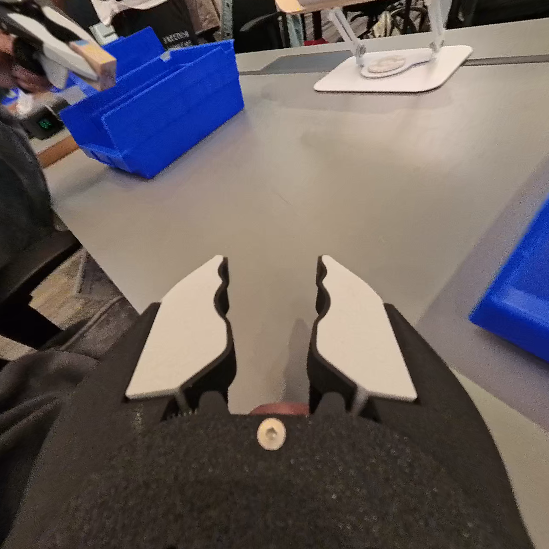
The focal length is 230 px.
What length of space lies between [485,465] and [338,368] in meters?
0.034

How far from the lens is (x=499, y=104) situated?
0.937 feet

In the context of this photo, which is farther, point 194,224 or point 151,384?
point 194,224

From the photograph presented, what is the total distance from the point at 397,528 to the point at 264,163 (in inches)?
14.56

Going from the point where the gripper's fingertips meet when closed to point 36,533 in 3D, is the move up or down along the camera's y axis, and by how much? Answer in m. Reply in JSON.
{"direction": "down", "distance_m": 0.054}

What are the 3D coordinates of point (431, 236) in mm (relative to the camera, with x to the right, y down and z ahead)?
(138, -34, 203)

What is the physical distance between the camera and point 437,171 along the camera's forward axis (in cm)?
24.7

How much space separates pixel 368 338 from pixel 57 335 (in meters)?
0.519

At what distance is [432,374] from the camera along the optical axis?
0.215ft

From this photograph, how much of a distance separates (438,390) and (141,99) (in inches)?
18.52

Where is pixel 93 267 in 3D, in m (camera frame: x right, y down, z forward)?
(-0.487, -0.018, 0.620)

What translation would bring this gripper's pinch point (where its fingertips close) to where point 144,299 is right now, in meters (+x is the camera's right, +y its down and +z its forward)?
(-0.137, 0.036, 0.101)

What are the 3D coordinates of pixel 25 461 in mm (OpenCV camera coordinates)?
(-194, 146, 179)

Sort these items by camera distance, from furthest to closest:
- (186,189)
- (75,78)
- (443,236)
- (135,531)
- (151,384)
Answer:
(75,78) > (186,189) > (443,236) > (151,384) > (135,531)

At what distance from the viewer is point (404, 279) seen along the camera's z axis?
18.6 cm

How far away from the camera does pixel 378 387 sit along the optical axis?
0.062 m

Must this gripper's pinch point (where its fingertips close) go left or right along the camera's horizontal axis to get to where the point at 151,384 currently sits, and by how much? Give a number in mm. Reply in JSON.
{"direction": "left", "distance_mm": 32}

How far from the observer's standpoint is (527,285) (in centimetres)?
16.0

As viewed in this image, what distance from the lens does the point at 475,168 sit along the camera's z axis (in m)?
0.236

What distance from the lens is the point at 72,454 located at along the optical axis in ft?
0.161

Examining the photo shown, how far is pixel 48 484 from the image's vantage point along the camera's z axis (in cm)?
4.5

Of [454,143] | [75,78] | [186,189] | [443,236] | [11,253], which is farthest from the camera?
[75,78]

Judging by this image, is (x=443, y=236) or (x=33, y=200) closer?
(x=443, y=236)

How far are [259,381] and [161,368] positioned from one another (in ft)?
0.384

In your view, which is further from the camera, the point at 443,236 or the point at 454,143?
the point at 454,143

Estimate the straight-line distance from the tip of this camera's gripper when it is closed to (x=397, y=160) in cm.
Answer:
23.2
